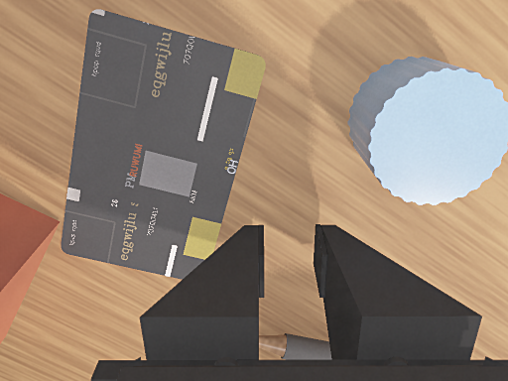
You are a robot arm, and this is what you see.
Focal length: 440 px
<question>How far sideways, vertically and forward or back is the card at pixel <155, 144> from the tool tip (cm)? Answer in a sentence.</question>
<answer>Move the gripper 4.5 centimeters to the left, 3.4 centimeters up and 0.6 centimeters forward.</answer>
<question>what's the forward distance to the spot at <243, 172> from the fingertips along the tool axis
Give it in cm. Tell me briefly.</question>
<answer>Looks like 0.8 centimeters.</answer>
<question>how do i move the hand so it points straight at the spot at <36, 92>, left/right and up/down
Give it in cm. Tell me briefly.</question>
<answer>8.1 centimeters to the left and 5.1 centimeters up, roughly.</answer>
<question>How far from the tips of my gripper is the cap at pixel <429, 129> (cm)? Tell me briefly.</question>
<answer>The cap at pixel <429, 129> is 6.1 centimeters away.</answer>
